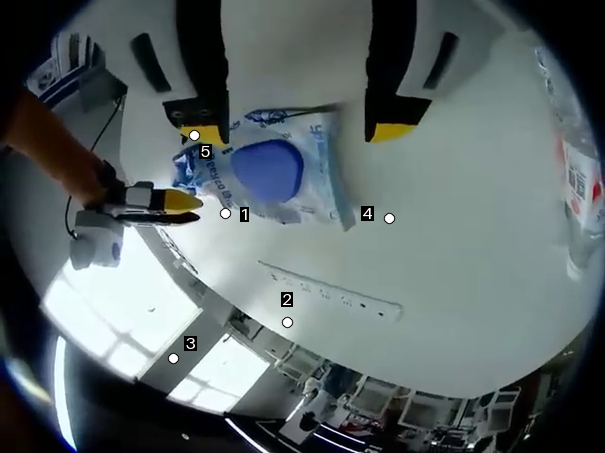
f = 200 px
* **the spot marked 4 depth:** 17.0 cm
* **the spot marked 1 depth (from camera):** 35.8 cm
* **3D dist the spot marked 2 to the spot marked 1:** 43.9 cm
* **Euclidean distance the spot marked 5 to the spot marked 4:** 16.7 cm
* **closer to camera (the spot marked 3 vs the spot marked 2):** the spot marked 2
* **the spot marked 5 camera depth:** 9.0 cm
